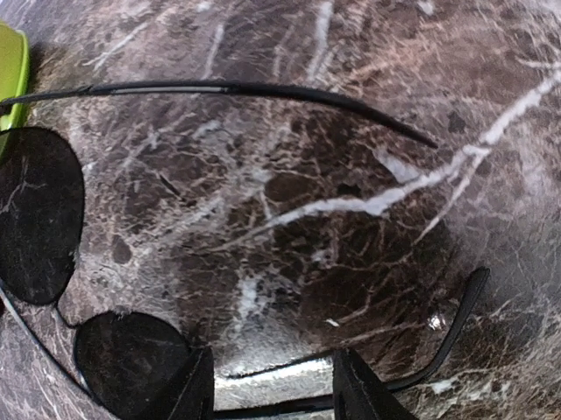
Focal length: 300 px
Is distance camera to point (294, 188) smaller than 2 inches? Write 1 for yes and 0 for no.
0
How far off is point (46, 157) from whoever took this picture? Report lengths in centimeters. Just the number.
17.5
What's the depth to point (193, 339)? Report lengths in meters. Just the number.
0.135
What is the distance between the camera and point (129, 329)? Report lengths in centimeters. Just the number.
14.9
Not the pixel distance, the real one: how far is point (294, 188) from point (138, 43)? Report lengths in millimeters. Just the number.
128
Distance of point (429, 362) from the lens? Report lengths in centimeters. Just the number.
10.1
